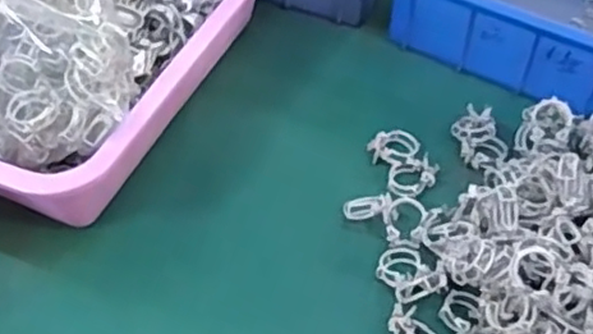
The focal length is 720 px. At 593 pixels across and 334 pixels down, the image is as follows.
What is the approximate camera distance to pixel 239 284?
44.4cm

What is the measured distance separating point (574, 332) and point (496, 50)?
231 millimetres

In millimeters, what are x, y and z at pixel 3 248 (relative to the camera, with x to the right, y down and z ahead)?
(-185, 51, 440)

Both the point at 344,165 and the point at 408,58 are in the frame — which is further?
the point at 408,58

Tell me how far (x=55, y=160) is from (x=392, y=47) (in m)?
0.289

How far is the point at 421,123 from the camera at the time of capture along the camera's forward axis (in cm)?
52.0

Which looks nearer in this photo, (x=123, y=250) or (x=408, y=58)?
(x=123, y=250)

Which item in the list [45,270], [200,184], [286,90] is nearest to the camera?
[45,270]

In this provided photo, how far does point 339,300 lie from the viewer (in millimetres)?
430

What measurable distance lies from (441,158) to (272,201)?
0.119m

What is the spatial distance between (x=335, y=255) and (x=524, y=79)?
0.198m

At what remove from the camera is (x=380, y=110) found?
531mm

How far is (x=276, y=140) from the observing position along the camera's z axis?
51.0 cm

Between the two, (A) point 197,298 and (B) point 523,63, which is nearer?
(A) point 197,298

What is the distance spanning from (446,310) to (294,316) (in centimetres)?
8.8

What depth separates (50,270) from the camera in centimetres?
42.9

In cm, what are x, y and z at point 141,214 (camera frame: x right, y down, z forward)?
(-10.3, 3.1, 46.6)

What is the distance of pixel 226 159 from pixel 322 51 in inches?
5.32

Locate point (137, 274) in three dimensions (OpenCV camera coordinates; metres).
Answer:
(-0.099, 0.066, 0.439)

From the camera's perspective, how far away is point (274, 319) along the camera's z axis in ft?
1.407

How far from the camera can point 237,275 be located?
0.448m

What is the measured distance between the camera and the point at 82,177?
0.382 m

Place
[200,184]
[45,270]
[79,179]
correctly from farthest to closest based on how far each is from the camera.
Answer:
[200,184] > [45,270] > [79,179]
